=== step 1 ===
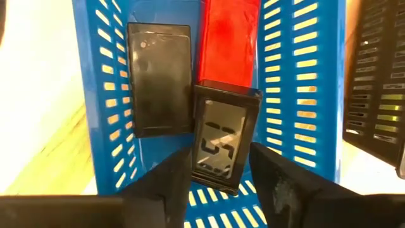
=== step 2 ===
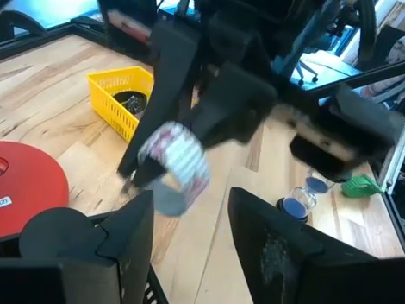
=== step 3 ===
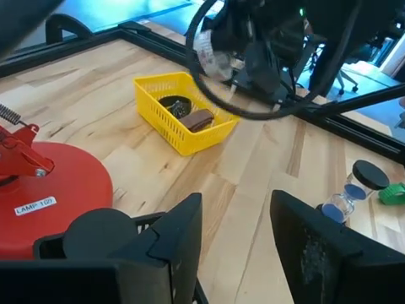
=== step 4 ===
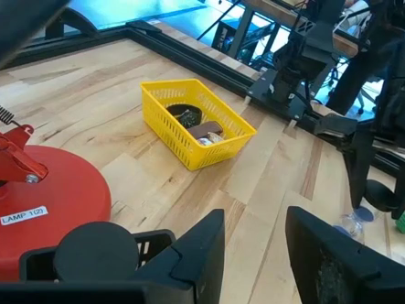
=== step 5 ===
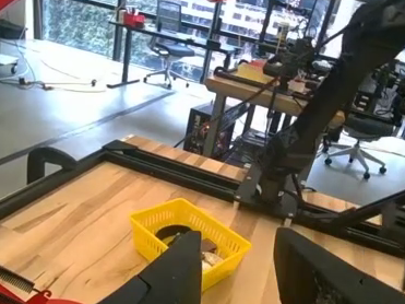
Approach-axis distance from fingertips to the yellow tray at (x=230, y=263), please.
~0.320 metres

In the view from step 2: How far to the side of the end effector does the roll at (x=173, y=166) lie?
left 0.008 metres

